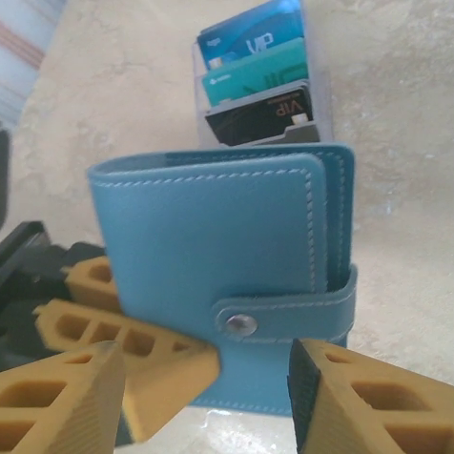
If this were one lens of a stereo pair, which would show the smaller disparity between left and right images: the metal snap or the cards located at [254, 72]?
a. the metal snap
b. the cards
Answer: b. the cards
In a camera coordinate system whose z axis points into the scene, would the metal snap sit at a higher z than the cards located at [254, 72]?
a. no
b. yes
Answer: a. no
